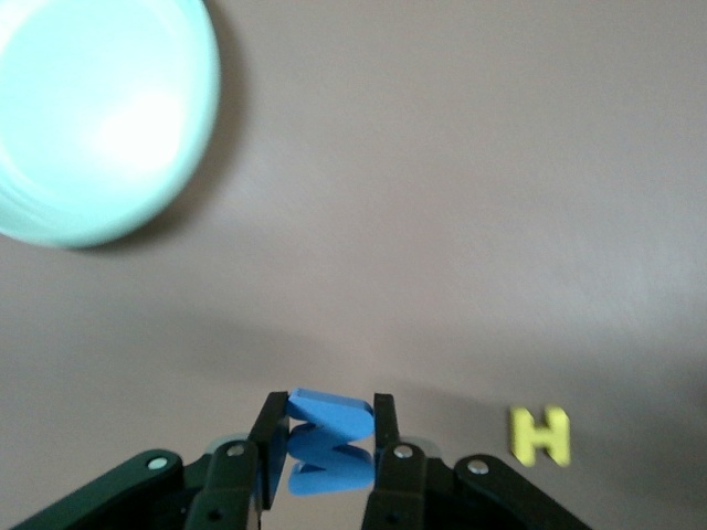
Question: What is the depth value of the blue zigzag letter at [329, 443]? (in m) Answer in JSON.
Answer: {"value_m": 0.154}

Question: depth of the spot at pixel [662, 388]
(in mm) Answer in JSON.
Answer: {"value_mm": 250}

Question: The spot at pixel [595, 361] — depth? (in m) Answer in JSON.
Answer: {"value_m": 0.253}

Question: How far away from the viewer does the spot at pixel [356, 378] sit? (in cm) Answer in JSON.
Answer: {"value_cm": 26.5}

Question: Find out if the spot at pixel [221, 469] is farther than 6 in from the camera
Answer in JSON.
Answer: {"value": false}

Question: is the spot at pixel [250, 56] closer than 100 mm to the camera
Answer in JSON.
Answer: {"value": false}

